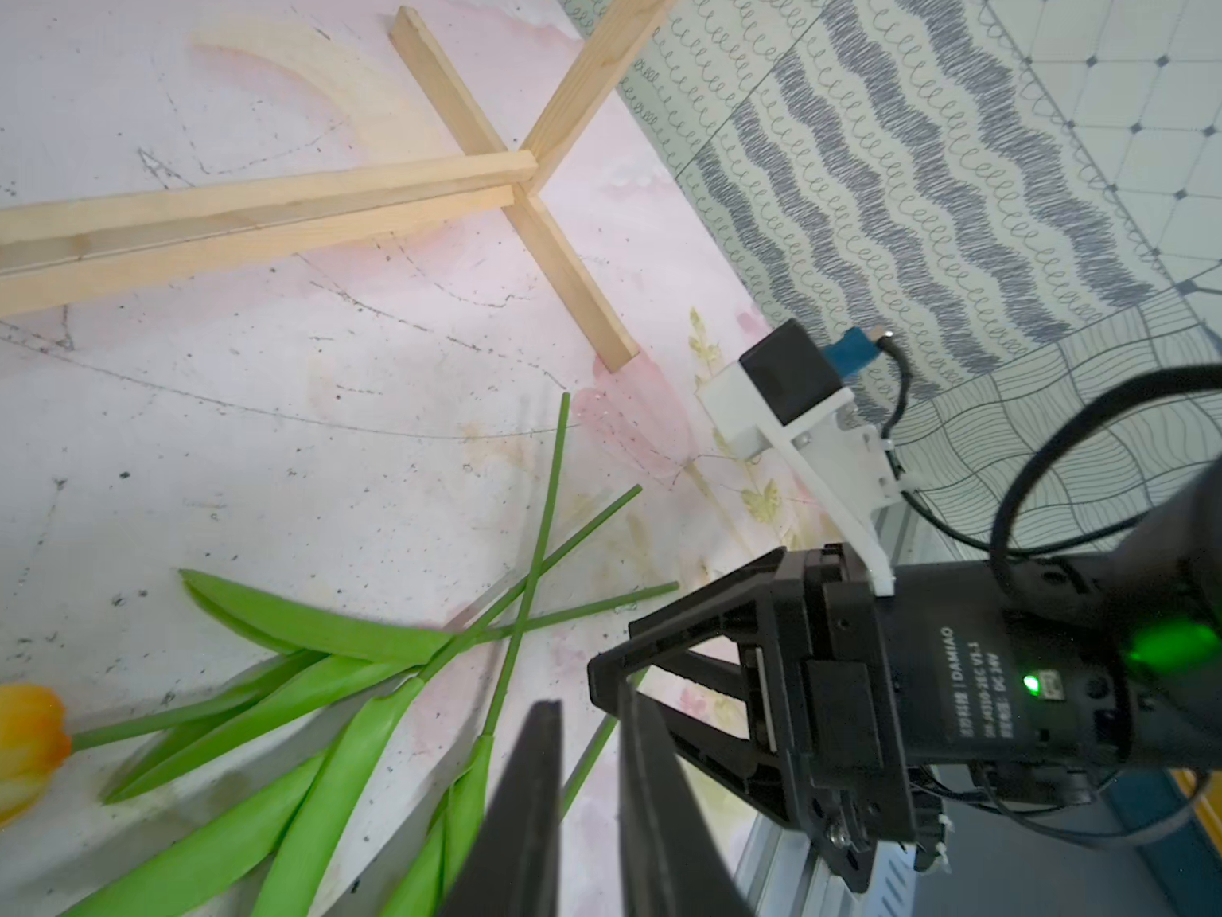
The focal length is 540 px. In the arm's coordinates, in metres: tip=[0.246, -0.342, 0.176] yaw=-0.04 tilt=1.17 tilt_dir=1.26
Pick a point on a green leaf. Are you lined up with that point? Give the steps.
Green leaf: pixel (313, 835)
Going straight down, the gripper lands at: (365, 787)
Offset right in the picture ≈ -0.017 m
Offset up in the picture ≈ -0.014 m
Picture right, in the arm's axes = (cos(yaw), sin(yaw)) = (cos(-0.04), sin(-0.04)) = (0.999, -0.040)
Picture up, in the arm's axes = (-sin(yaw), cos(yaw)) = (0.040, 0.999)
Move = offset right · picture right + offset up · picture up = -0.017 · (0.999, -0.040) + (-0.014) · (0.040, 0.999) = (-0.018, -0.013) m
New position = tip + move = (0.246, -0.342) + (-0.018, -0.013) = (0.228, -0.355) m
Distance to move = √((-0.018)² + (-0.013)²) = 0.022 m
Lined up (within 0.02 m)? 0.022 ≥ 0.02, so no
